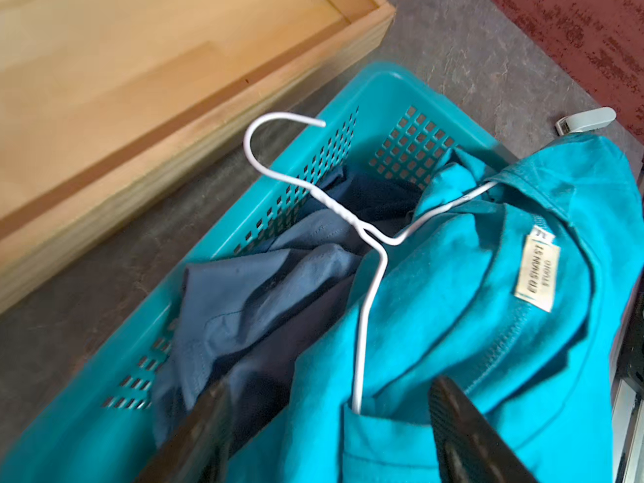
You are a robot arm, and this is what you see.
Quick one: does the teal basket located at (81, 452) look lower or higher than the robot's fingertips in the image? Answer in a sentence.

In the image, the teal basket located at (81, 452) appears lower than the robot's fingertips.

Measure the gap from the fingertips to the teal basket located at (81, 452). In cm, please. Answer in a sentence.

I estimate 14.5cm.

